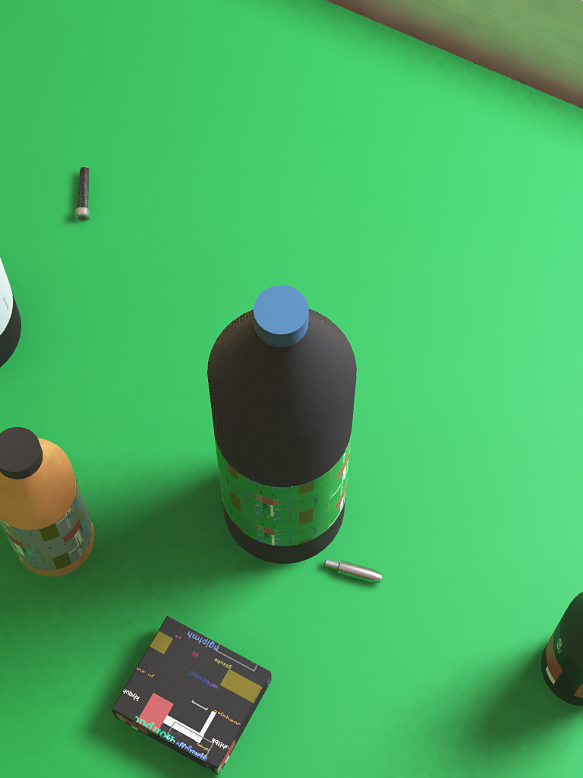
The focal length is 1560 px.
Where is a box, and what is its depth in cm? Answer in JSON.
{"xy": [192, 694], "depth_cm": 104.4}
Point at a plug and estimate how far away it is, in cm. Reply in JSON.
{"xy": [354, 570], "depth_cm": 109.7}
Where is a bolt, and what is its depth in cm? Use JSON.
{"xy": [83, 196], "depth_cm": 122.2}
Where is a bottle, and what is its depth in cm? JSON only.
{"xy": [42, 504], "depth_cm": 99.2}
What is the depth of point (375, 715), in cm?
106.5
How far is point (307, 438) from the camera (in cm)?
90.2
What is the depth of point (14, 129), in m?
1.259
